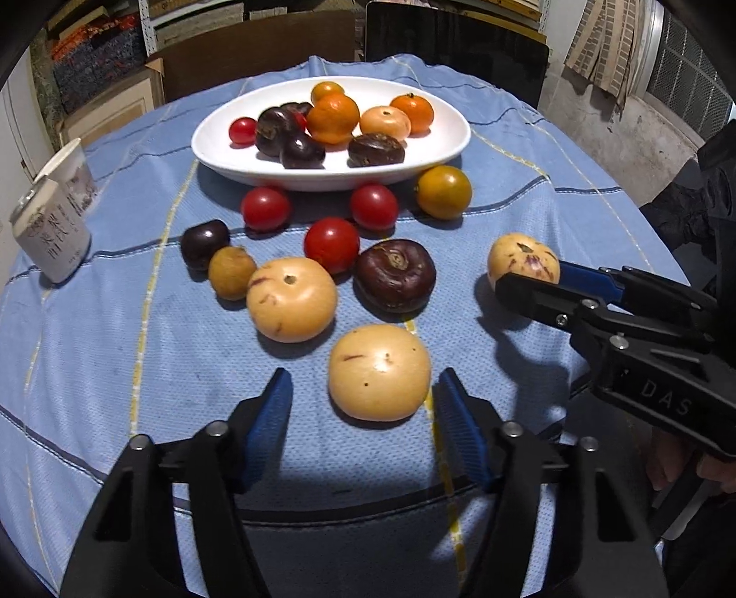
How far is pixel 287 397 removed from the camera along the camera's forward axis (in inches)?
4.36

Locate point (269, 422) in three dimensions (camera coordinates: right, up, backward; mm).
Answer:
(-32, -41, -87)

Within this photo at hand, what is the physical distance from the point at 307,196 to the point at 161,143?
27.7cm

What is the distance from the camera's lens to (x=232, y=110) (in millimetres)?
232

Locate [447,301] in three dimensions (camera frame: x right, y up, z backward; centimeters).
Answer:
(4.7, 0.1, -15.2)

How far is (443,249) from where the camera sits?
0.17 meters

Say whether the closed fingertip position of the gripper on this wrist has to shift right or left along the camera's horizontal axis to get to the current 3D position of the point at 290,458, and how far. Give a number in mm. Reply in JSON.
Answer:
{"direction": "left", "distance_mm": 32}

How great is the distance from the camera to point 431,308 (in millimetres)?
149

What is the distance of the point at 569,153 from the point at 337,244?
1.204ft

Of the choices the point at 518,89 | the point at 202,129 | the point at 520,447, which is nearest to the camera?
the point at 520,447

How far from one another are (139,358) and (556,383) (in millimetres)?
228

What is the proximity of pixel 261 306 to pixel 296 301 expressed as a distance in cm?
1.5

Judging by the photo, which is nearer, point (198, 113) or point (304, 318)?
point (304, 318)

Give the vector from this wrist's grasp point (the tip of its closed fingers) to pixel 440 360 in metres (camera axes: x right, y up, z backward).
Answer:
(0.038, 0.006, -0.003)

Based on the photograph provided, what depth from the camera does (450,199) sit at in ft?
0.54

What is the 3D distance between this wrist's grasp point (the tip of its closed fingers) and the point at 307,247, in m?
0.07

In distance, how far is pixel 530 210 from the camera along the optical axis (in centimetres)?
17.6

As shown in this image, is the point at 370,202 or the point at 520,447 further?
the point at 370,202

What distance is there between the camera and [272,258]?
0.528 feet

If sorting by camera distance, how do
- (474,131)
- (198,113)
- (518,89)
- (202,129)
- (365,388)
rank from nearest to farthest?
(365,388) → (202,129) → (474,131) → (198,113) → (518,89)

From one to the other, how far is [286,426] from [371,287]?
3.01 inches

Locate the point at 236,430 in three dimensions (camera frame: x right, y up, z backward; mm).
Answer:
(-39, -39, -74)

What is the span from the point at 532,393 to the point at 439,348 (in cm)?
5.6

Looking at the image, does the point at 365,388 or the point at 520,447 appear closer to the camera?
the point at 520,447

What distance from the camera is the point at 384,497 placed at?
100 millimetres

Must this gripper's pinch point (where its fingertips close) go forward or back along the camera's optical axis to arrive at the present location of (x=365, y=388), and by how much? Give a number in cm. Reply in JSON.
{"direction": "back", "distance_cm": 3.3}

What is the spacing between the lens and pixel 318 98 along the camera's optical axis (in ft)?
0.79
